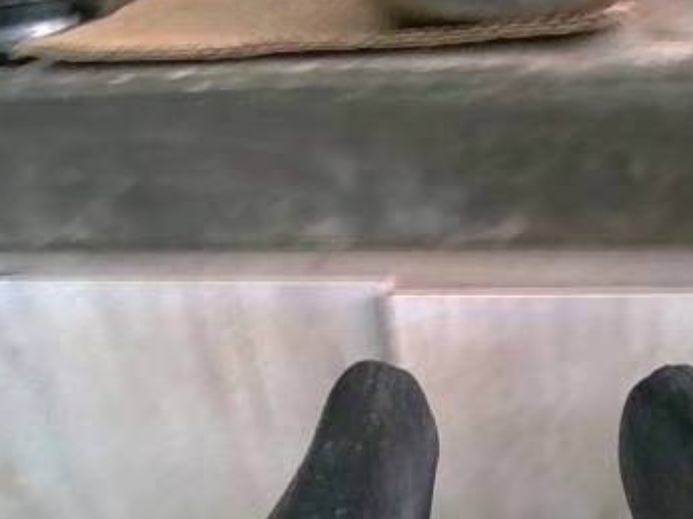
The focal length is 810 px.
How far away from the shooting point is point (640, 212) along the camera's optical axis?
0.321 metres

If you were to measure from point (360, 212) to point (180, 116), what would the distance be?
8.2 centimetres

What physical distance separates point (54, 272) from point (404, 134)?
0.613ft

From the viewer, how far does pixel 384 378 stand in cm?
9.6

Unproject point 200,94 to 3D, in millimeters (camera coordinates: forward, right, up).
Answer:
(342, -57, 65)

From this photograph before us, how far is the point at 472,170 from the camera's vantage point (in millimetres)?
329

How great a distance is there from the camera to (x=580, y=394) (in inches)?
14.43

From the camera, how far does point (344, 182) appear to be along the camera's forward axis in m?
0.345

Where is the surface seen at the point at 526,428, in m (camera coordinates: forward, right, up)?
(0.382, 0.086, -0.081)

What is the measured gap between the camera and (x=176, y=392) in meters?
0.425

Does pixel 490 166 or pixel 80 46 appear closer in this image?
pixel 490 166

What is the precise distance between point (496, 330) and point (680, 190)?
0.100m

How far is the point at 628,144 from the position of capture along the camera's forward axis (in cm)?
30.9

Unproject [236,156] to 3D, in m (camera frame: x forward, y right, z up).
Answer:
(0.351, -0.045, 0.042)

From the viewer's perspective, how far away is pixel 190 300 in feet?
1.294

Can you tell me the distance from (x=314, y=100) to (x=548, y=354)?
0.150 meters

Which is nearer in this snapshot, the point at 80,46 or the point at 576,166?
the point at 576,166

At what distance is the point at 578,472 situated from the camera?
0.388 metres

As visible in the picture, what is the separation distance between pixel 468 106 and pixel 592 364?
0.131 m

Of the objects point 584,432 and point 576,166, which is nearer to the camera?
point 576,166

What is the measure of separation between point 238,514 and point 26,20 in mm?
341
